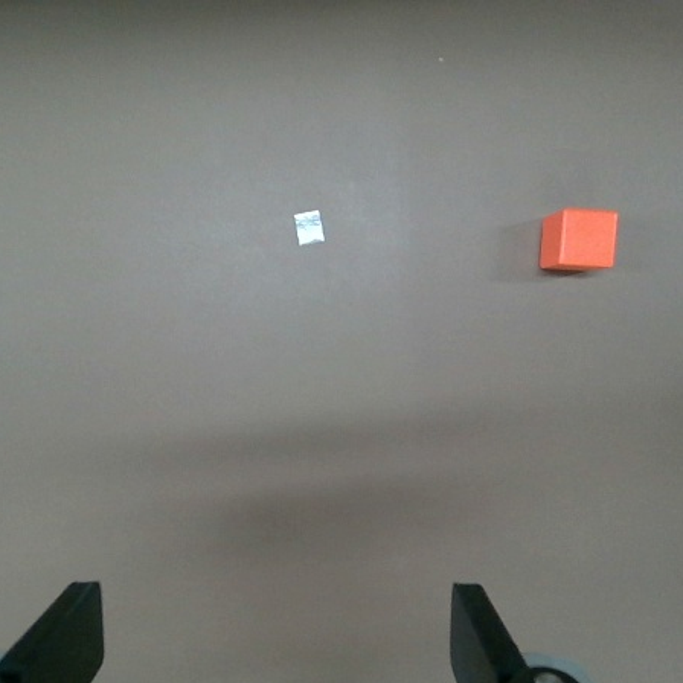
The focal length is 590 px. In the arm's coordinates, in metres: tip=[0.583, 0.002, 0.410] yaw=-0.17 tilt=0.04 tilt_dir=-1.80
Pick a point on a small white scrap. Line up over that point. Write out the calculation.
Small white scrap: pixel (311, 227)
Spot straight below the gripper: (306, 382)
Error right in the picture ~ 0.007 m
Error up in the picture ~ 0.147 m
Picture right, in the arm's axes = (cos(yaw), sin(yaw)) = (cos(-0.17), sin(-0.17)) = (0.986, -0.169)
Picture up, in the arm's axes = (-sin(yaw), cos(yaw)) = (0.169, 0.986)
Move = error right * picture right + error up * picture up = 0.007 * (0.986, -0.169) + 0.147 * (0.169, 0.986) = (0.032, 0.144) m
Target = tip + move = (0.583, 0.002) + (0.032, 0.144) = (0.615, 0.146) m
Distance to move = sqrt(0.032**2 + 0.144**2) = 0.148 m
Lined up to begin with (within 0.02 m)? 0.148 >= 0.02, so no
